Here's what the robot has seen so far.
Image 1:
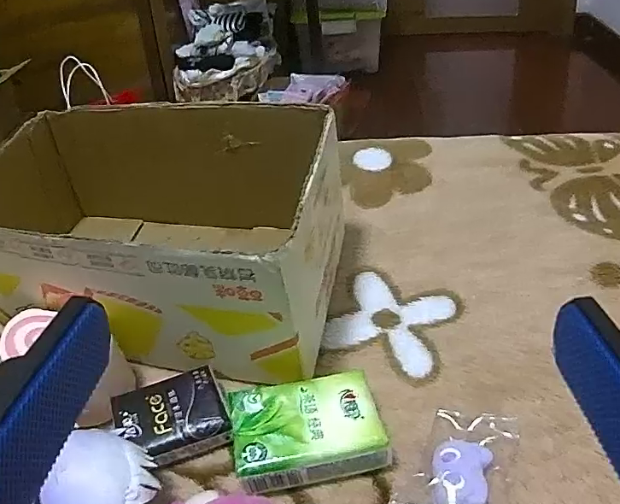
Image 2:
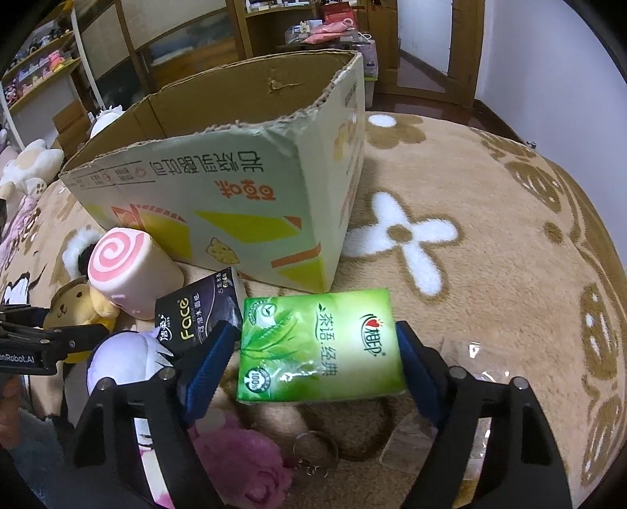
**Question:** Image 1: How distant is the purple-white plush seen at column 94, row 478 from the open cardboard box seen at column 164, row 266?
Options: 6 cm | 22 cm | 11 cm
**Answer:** 11 cm

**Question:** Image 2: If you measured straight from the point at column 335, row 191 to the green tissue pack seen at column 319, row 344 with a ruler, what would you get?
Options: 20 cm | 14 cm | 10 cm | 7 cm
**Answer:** 7 cm

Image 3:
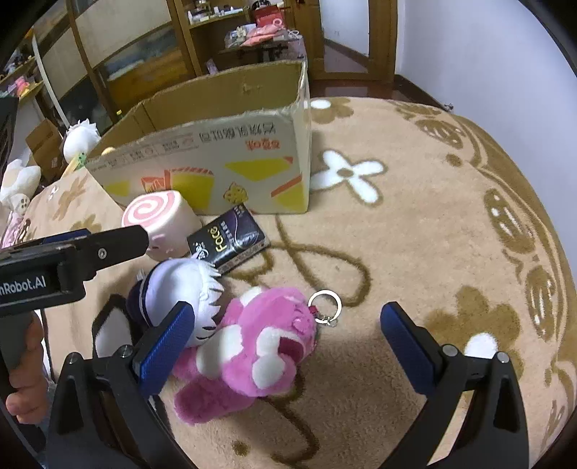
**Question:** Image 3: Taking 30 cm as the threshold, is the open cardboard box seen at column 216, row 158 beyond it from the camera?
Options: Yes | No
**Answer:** No

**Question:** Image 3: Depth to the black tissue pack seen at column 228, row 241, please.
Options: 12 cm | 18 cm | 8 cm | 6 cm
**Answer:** 18 cm

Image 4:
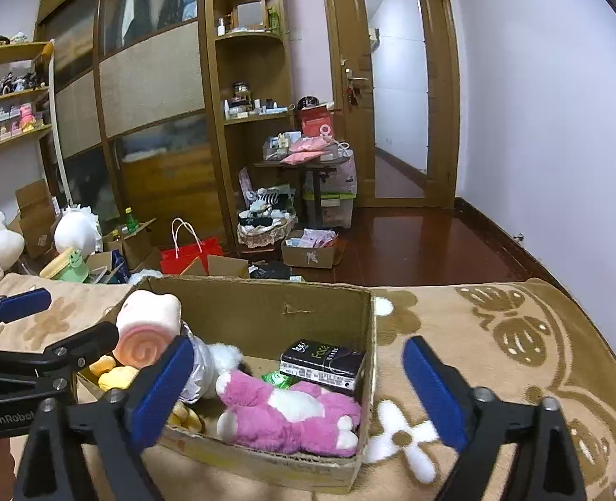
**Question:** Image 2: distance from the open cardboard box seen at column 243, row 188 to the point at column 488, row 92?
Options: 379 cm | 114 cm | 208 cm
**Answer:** 208 cm

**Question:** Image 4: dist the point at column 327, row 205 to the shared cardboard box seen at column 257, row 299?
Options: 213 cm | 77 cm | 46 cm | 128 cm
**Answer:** 128 cm

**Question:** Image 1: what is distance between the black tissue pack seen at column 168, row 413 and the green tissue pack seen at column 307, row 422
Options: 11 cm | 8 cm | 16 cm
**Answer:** 8 cm

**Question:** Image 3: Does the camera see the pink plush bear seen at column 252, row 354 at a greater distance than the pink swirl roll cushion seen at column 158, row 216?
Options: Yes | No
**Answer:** No

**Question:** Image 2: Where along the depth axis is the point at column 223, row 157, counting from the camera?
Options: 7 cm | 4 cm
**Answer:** 7 cm

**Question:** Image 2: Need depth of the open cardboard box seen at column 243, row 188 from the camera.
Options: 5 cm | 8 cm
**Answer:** 8 cm

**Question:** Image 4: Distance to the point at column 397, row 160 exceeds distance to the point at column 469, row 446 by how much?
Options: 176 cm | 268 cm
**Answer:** 176 cm

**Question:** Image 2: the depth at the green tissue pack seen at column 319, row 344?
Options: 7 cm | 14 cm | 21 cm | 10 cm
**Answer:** 10 cm

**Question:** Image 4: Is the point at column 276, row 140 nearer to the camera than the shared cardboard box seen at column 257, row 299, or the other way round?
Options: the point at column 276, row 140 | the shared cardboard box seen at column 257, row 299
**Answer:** the shared cardboard box seen at column 257, row 299

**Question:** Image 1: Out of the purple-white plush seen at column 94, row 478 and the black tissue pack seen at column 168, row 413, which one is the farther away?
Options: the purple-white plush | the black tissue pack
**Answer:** the black tissue pack

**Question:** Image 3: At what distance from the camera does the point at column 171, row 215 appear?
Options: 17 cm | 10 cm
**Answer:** 17 cm

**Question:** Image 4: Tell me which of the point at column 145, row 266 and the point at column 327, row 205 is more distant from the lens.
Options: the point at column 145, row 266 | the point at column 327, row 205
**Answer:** the point at column 327, row 205

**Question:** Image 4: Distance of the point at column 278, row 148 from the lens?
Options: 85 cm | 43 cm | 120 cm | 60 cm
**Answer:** 120 cm

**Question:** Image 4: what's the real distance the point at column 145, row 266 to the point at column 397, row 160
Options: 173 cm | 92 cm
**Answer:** 173 cm

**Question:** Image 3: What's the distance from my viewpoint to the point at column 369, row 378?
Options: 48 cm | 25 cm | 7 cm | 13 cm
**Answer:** 13 cm

